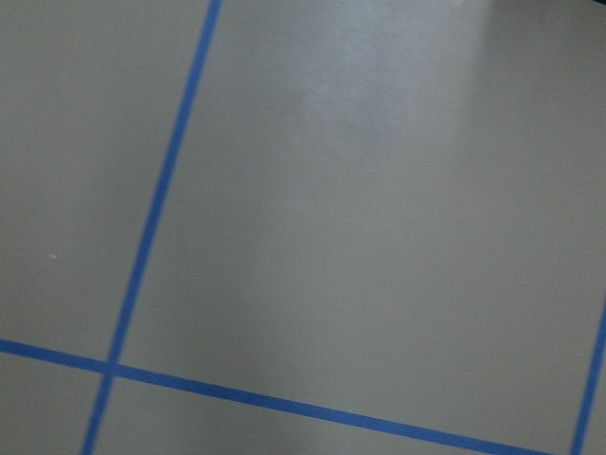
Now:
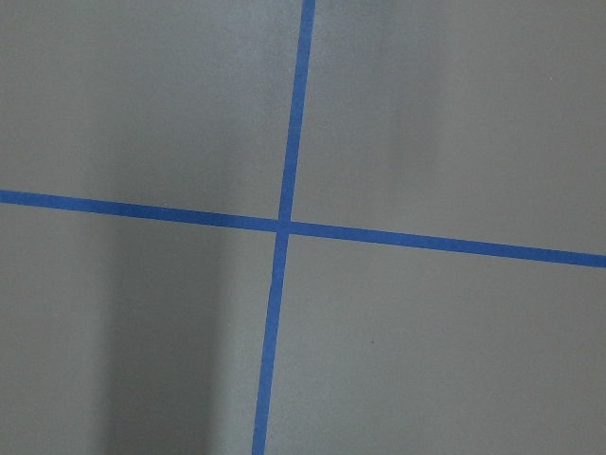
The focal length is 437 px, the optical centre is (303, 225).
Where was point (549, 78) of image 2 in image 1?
out of view
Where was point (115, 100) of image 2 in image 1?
[409, 327]
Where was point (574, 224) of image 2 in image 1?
out of view
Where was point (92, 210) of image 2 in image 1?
[377, 427]
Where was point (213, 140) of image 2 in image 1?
[492, 372]
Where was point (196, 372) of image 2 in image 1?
out of view
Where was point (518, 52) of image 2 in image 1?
out of view
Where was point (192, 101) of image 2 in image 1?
[477, 335]
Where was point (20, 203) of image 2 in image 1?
[313, 414]
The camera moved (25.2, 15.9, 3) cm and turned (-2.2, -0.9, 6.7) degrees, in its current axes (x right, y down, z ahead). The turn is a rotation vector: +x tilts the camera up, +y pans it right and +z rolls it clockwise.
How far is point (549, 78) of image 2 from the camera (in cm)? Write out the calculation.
Match in image 1: out of view, so can't triangulate
Depth by eye ≈ 35.6 cm
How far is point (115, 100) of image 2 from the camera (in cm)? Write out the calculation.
Match in image 1: (409, 327)
Lens distortion: small
Without the rotation = (409, 327) rotated by (2.2, 0.9, -6.7) degrees = (426, 297)
Shift in x = 426 - 115 = 311 px
Pixels from centre = 426 - 303 = 123 px
Depth = (focal length * move right - pixels from centre * move ahead) / shift = (437 * 25.2 - 123 * 3) / 311 = (11012.4 - 369) / 311 = 10643.4 / 311 = 34.2 cm
